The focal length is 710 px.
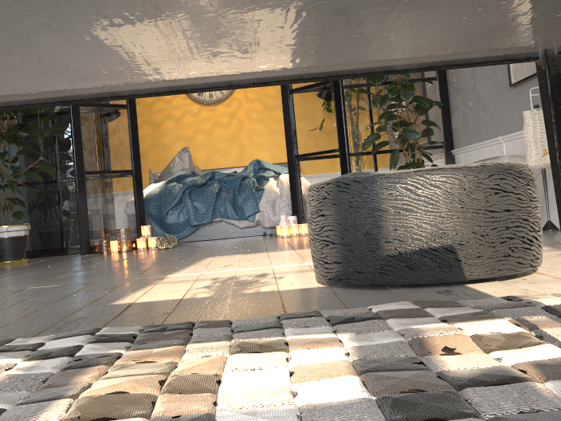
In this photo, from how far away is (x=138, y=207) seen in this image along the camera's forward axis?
232 inches

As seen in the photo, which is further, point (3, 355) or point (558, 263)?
point (558, 263)

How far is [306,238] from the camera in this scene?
5.41m

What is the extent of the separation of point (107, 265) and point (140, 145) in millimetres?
4650

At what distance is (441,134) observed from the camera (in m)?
6.04

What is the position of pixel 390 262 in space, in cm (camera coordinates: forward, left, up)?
(204, -31, -15)

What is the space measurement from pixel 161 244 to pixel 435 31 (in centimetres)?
480

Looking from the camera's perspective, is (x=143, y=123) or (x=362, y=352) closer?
(x=362, y=352)

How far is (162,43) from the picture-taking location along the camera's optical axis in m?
0.74

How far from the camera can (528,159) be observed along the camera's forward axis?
12.0 feet

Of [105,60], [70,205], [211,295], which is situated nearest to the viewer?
[105,60]

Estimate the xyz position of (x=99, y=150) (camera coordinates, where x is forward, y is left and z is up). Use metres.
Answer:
(5.65, 1.48, 0.49)

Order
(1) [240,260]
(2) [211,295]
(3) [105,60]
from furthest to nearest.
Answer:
(1) [240,260] > (2) [211,295] > (3) [105,60]

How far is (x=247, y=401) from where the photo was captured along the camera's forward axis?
95 cm

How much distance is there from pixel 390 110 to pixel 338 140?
0.69 m

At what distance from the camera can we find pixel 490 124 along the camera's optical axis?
5093 mm

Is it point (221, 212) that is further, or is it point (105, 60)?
point (221, 212)

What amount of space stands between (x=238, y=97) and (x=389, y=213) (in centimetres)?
679

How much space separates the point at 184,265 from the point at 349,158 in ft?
7.43

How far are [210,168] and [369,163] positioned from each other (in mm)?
3059

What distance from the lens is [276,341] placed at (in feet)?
4.31

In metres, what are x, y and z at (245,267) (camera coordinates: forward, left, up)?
(3.21, 0.16, -0.26)

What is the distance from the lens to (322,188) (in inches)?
86.9
